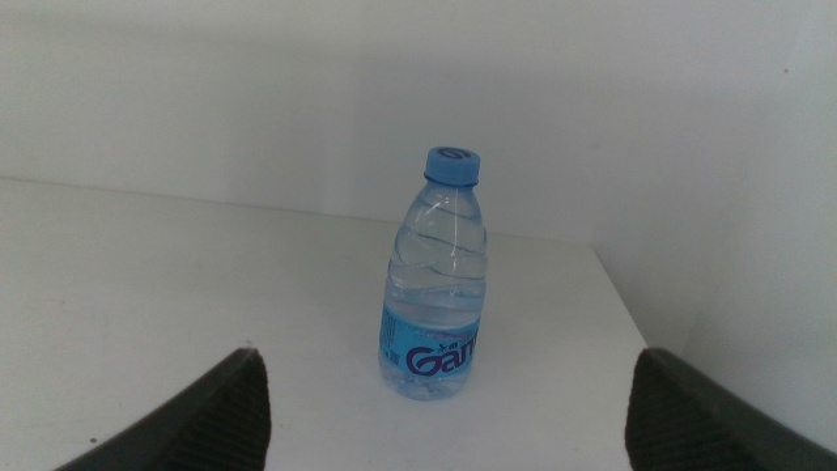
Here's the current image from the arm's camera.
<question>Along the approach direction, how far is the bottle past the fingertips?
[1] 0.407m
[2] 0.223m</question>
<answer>2</answer>
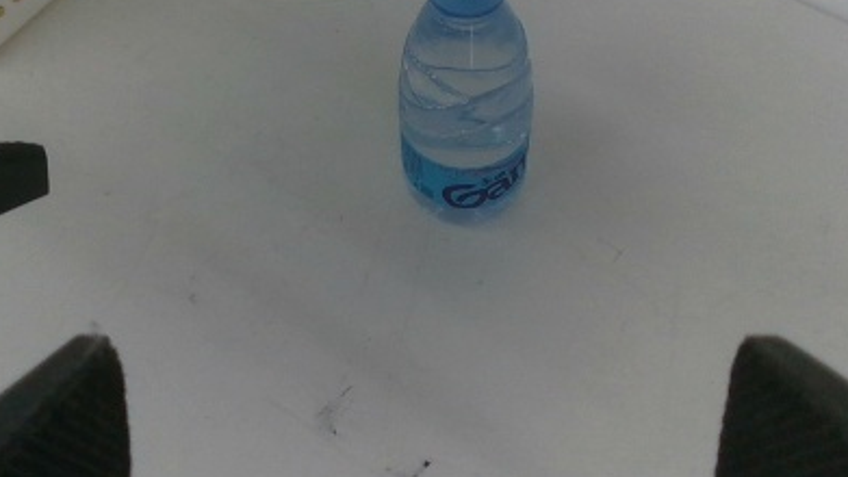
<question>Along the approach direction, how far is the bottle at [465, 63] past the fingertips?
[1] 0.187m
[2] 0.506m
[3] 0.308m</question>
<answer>3</answer>
